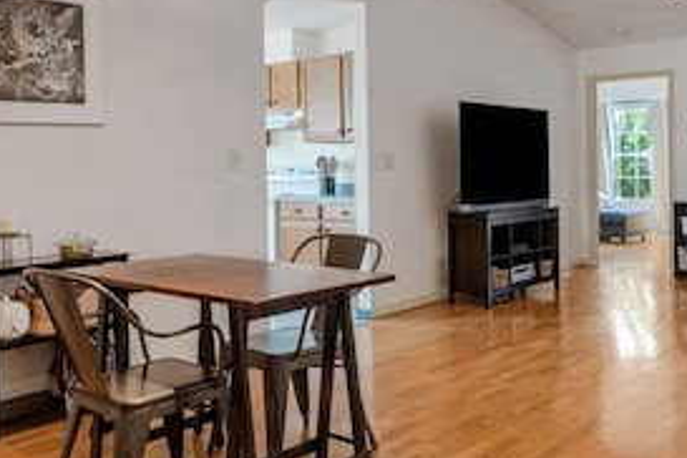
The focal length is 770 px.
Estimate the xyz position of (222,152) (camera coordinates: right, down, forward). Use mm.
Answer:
(-721, -475, 4647)

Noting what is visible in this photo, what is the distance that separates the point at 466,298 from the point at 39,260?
11.8 ft

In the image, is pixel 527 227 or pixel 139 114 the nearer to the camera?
pixel 139 114

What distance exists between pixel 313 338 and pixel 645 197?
10.3 meters

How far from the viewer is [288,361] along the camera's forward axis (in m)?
2.85

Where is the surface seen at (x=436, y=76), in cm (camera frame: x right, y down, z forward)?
(77, -126, 622)

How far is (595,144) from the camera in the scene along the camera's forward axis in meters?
8.28

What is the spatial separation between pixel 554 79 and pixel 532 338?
3645 millimetres

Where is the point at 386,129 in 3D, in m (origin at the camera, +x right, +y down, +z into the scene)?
(0.33, -0.76, 5.77)

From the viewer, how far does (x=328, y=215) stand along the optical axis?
6290 millimetres

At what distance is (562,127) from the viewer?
7984 mm

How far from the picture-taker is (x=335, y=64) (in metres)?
6.19

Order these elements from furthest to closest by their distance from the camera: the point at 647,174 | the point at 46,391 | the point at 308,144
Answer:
the point at 647,174
the point at 308,144
the point at 46,391

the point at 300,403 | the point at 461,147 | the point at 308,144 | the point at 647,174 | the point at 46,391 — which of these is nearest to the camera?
the point at 300,403

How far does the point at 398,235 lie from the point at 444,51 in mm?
1600

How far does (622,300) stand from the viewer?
642 cm

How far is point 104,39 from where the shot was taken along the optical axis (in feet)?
13.2

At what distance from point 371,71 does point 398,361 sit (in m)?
2.18

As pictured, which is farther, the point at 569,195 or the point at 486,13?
the point at 569,195

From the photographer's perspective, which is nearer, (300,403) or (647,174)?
(300,403)

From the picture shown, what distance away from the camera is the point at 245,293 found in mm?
2421

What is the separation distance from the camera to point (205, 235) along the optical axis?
4.58 metres

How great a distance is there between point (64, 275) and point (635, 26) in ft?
21.7
